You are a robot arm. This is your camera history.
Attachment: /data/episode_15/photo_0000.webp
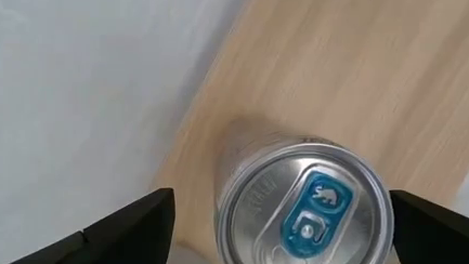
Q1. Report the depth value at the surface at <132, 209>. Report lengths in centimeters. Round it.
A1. 9

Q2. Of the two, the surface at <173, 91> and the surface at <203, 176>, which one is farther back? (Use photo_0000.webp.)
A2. surface at <173, 91>

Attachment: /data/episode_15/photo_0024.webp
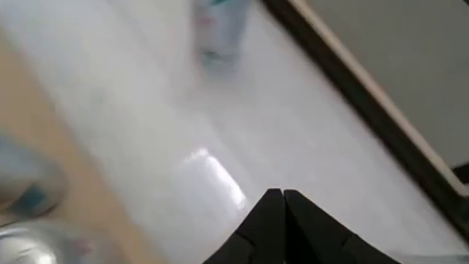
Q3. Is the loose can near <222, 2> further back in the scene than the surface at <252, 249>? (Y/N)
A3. Y

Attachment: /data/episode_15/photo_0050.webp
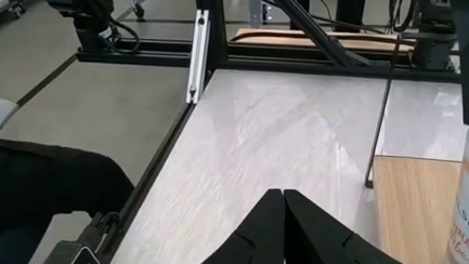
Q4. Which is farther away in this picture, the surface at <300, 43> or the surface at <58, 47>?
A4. surface at <58, 47>

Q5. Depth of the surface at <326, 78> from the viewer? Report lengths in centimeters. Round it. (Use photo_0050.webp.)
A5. 60

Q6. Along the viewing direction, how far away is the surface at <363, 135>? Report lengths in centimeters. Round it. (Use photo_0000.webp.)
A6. 23

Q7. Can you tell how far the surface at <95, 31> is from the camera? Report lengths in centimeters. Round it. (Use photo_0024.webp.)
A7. 42

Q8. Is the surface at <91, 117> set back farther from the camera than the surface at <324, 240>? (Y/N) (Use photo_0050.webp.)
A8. Y

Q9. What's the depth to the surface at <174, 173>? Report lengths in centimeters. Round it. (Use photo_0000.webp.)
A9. 23

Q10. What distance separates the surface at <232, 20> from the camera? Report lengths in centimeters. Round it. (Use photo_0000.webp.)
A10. 26

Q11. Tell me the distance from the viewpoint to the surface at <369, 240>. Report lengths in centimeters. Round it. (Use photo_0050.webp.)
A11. 35

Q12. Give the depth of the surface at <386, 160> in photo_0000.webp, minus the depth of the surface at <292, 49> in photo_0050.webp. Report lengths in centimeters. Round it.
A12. -40

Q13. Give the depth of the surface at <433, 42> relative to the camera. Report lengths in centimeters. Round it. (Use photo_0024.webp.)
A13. 128

